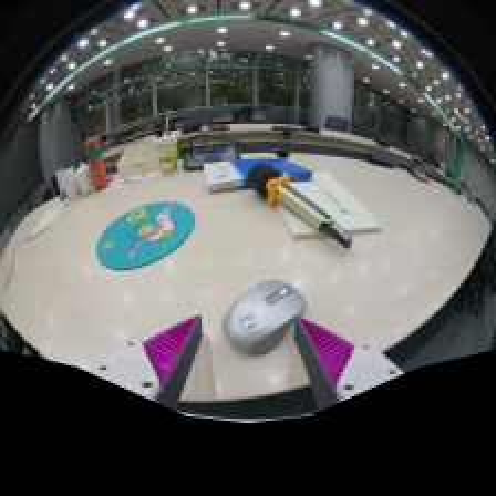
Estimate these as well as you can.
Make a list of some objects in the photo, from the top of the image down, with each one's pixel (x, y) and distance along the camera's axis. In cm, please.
- black office chair: [277, 114], 272.9 cm
- black office chair: [242, 114], 240.4 cm
- black office chair: [260, 114], 358.5 cm
- black office chair: [222, 116], 360.8 cm
- black office chair: [193, 118], 227.7 cm
- black office chair: [333, 122], 270.4 cm
- black office chair: [359, 129], 297.0 cm
- black office chair: [390, 140], 254.7 cm
- blue book: [233, 173], 49.2 cm
- black microphone: [275, 187], 37.0 cm
- cream notebook: [322, 189], 46.3 cm
- teal round mouse pad: [145, 235], 33.1 cm
- silver computer mouse: [262, 315], 18.3 cm

